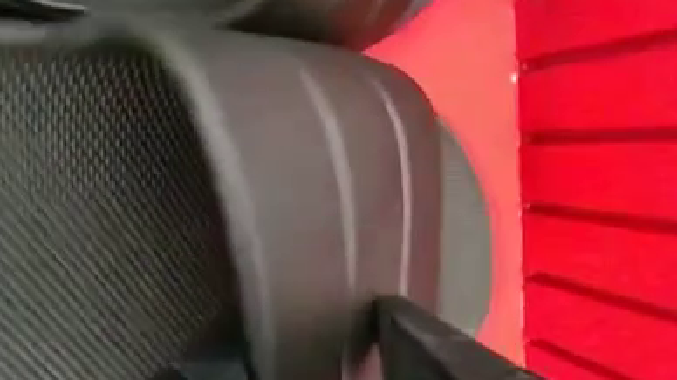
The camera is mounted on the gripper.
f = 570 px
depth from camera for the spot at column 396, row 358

~9.3 centimetres

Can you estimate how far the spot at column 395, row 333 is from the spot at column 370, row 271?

~2.0 centimetres

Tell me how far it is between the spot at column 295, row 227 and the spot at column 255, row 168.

~1.2 centimetres

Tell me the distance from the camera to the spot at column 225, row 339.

~8.1 centimetres

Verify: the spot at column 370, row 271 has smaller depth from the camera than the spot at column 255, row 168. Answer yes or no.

no

